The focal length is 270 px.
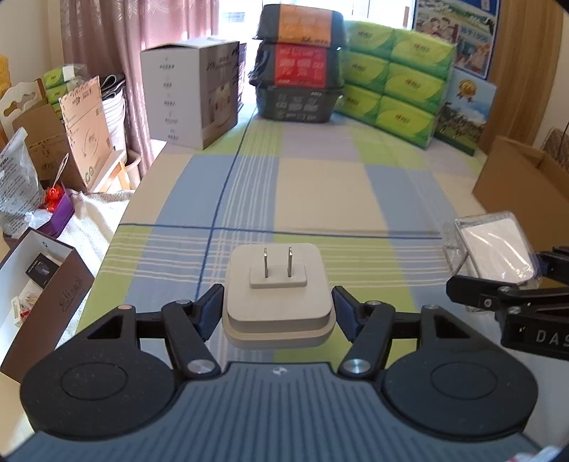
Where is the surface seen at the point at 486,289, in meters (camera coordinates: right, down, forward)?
(0.122, 0.037, 0.118)

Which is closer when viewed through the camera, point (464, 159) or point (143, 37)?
point (464, 159)

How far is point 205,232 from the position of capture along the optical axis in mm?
297

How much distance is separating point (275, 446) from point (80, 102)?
1.154m

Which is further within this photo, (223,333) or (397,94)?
(397,94)

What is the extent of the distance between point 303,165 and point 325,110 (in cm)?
19.5

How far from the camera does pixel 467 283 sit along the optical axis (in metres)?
0.132

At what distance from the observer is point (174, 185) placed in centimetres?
35.6

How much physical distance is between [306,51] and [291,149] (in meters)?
0.208

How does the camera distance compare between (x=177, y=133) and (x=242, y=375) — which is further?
(x=177, y=133)

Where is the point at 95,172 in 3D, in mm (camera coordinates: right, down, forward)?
(-770, -224, 905)

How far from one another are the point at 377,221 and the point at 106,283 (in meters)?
0.331

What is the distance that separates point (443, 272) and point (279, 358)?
0.219 meters

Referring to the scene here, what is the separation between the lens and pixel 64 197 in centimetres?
64.4

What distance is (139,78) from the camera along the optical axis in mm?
1120

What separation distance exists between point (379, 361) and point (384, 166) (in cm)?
43.4

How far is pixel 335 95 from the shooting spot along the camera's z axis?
502 millimetres

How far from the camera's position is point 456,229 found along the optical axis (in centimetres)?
16.9

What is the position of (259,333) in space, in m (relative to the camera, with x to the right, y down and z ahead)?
(-0.010, 0.051, 0.118)

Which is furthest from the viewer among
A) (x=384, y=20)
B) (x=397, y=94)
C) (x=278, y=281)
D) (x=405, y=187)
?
(x=384, y=20)

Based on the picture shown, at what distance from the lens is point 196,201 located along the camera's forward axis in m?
0.334

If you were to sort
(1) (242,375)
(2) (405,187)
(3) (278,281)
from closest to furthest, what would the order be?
(1) (242,375), (3) (278,281), (2) (405,187)

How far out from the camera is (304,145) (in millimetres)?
465
